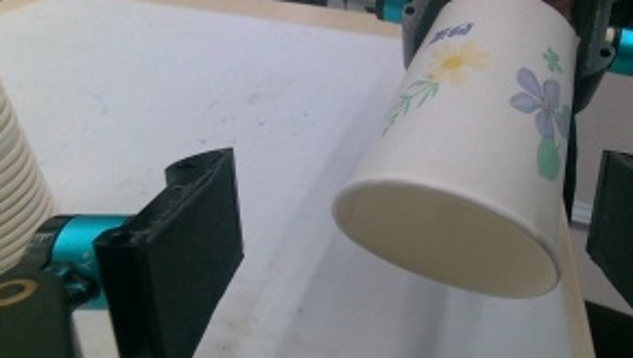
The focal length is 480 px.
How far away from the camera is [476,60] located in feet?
0.42

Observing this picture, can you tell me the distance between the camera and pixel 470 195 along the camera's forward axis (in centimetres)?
10.4

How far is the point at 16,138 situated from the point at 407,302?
0.19 meters

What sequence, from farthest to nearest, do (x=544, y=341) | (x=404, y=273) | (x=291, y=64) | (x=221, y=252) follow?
(x=291, y=64) → (x=404, y=273) → (x=544, y=341) → (x=221, y=252)

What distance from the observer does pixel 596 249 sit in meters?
0.10

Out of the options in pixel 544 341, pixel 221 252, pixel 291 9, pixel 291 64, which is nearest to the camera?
pixel 221 252

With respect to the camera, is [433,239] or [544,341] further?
[544,341]

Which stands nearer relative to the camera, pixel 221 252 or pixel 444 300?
pixel 221 252

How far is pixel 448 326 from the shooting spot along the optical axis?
0.21 metres

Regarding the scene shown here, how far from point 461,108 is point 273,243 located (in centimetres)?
15.1

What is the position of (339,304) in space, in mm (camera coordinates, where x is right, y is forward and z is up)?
(11, 218, -58)

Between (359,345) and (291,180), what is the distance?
11.8 cm

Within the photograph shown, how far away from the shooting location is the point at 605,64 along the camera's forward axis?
141 mm

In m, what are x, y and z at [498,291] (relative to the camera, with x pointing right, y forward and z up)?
(0.052, 0.130, -0.032)

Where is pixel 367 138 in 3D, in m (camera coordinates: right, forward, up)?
(0.036, 0.328, 0.028)

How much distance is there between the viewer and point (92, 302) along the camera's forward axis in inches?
3.12

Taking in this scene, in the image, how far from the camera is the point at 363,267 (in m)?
0.23

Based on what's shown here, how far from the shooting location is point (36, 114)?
13.54 inches

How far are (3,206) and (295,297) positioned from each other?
0.436 ft

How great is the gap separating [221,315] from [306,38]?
12.59 inches

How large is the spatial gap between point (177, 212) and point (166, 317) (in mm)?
16

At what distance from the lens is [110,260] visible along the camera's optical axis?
0.234ft
